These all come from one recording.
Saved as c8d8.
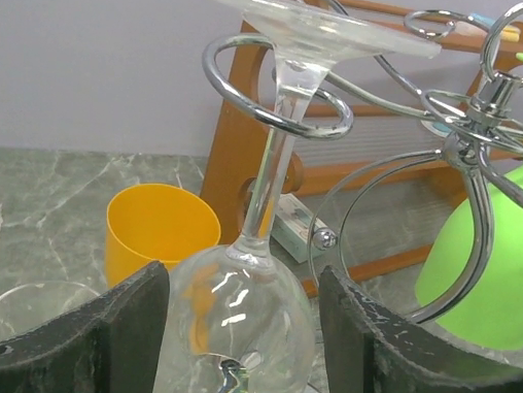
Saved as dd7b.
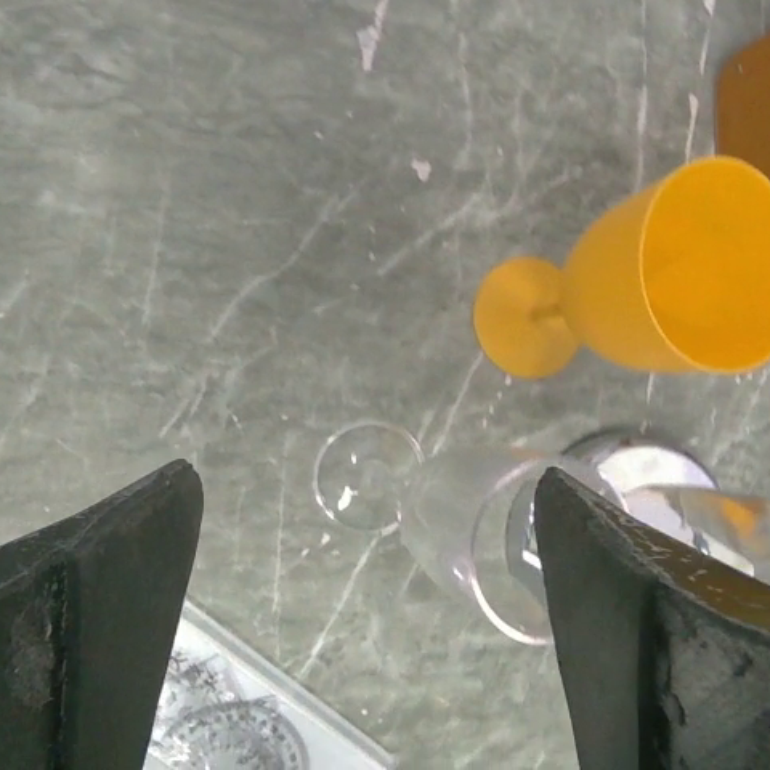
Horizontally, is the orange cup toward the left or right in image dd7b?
Right
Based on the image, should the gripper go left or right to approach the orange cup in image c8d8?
Left
